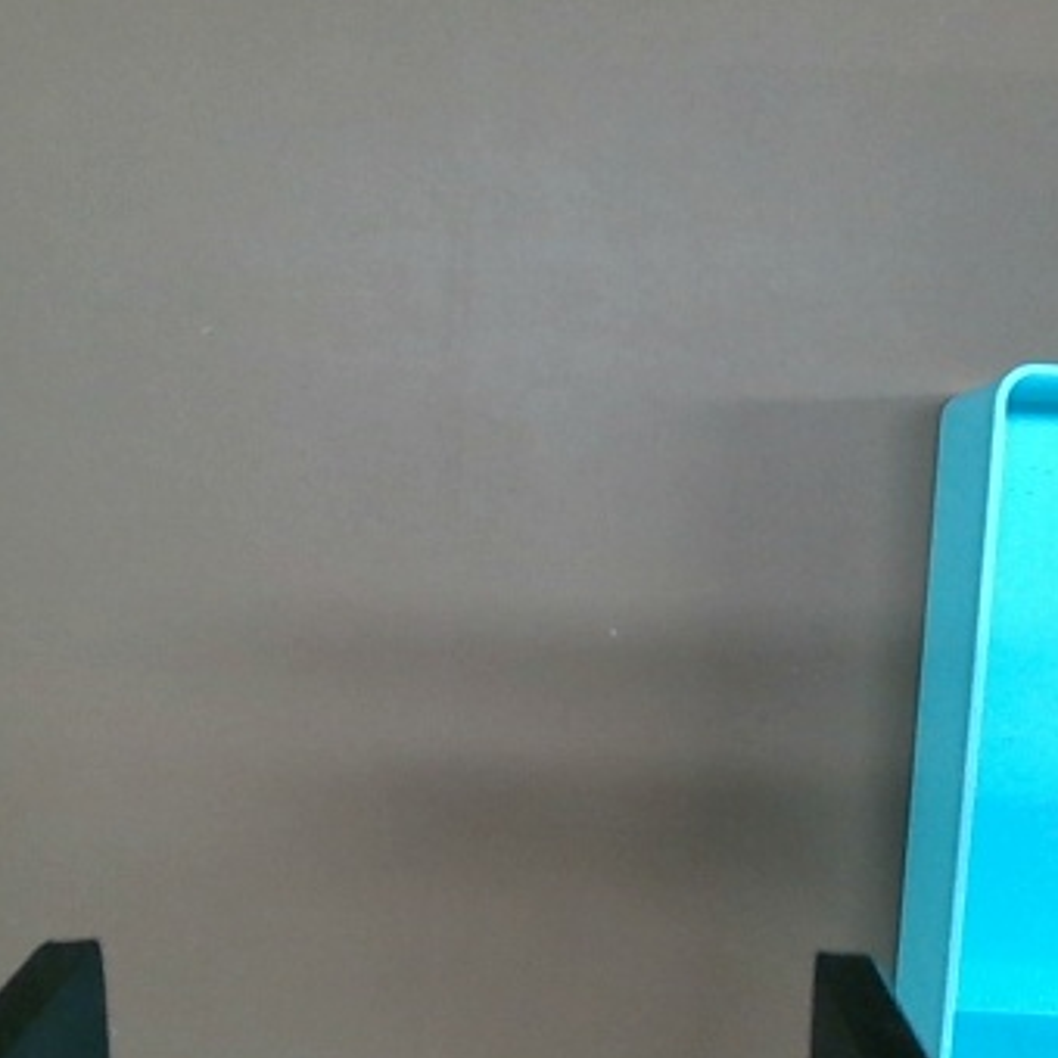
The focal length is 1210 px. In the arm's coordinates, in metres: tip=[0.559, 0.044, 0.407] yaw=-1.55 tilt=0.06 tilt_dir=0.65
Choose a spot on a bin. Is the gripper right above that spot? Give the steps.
Bin: pixel (931, 726)
Where the gripper would land: (548, 608)
Gap right in the picture ≈ 0.174 m
Gap up in the picture ≈ -0.052 m
Picture right, in the arm's axes = (cos(yaw), sin(yaw)) = (cos(-1.55), sin(-1.55)) = (0.021, -1.000)
Picture up, in the arm's axes = (-sin(yaw), cos(yaw)) = (1.000, 0.021)
Move = gap right · picture right + gap up · picture up = 0.174 · (0.021, -1.000) + (-0.052) · (1.000, 0.021) = (-0.048, -0.175) m
New position = tip + move = (0.559, 0.044) + (-0.048, -0.175) = (0.511, -0.131) m
Distance to move = √((-0.048)² + (-0.175)²) = 0.181 m
Lined up (within 0.02 m)? 0.181 ≥ 0.02, so no
